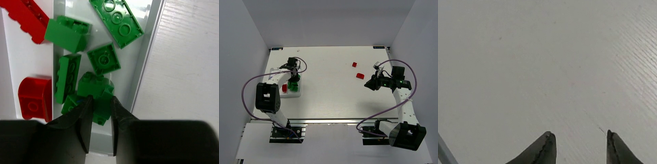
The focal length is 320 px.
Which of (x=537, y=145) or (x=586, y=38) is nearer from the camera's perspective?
(x=537, y=145)

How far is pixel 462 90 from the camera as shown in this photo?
408mm

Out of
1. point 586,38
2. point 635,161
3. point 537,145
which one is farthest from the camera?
point 586,38

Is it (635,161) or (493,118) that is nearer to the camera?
(635,161)

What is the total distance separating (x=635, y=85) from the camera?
0.329 metres

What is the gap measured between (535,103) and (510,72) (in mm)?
52

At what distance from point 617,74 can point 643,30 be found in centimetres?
5.8

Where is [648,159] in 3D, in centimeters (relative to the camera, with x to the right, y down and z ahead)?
(10.3, 7.9, 30.5)

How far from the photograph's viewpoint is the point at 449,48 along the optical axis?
431mm

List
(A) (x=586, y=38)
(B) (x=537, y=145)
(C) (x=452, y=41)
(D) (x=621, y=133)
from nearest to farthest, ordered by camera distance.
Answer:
(B) (x=537, y=145)
(D) (x=621, y=133)
(A) (x=586, y=38)
(C) (x=452, y=41)

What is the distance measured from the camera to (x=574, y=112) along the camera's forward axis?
347mm

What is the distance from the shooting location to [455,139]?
0.395 meters

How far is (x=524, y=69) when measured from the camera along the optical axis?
15.08 inches

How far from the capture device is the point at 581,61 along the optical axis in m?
0.358

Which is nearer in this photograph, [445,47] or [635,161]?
[635,161]

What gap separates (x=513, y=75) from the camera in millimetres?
387

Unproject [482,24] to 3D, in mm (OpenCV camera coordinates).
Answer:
(-81, -73, 421)

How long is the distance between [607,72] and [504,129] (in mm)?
137

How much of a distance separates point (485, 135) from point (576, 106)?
11.6cm

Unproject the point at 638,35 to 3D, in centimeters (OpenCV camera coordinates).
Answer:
(10.1, -5.2, 34.1)

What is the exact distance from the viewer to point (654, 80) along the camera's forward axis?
323 mm

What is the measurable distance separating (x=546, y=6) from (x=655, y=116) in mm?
188

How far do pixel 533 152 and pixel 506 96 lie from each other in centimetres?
27.2
